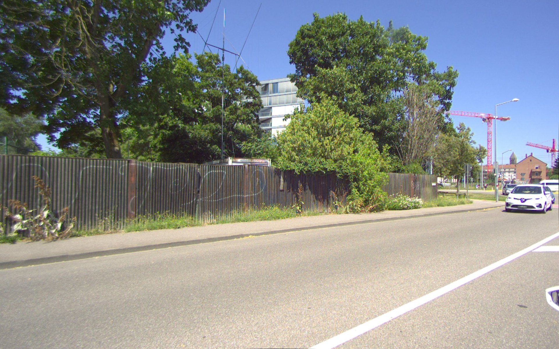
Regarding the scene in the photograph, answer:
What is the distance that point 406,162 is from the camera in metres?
19.9

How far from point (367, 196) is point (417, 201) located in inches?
194

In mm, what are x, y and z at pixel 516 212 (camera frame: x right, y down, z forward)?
(11887, 1757, 14506)

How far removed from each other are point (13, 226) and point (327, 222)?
885 centimetres

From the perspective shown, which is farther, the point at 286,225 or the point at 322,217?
the point at 322,217

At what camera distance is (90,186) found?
26.6 feet

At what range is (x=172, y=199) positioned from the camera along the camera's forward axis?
9412 mm

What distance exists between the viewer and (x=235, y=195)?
10.8 metres

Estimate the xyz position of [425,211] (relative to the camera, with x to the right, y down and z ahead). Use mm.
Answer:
(7177, 1694, 14274)

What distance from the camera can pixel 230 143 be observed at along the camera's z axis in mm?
35994

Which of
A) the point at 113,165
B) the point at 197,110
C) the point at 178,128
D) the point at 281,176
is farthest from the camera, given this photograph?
the point at 197,110

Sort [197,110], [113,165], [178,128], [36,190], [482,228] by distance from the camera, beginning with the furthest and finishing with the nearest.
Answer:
[197,110] → [178,128] → [482,228] → [113,165] → [36,190]

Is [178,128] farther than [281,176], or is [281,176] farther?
[178,128]

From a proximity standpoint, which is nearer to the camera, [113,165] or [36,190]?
[36,190]

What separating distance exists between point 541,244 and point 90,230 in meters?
11.5

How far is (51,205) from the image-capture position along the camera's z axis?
7.60 meters

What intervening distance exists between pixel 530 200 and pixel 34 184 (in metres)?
21.9

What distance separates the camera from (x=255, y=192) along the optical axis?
448 inches

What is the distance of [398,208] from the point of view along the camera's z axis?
14953 mm

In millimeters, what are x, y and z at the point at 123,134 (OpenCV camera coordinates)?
(-7598, -1954, 13796)

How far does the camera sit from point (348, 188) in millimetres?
14815

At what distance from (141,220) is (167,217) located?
75cm

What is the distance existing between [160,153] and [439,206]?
86.2 ft
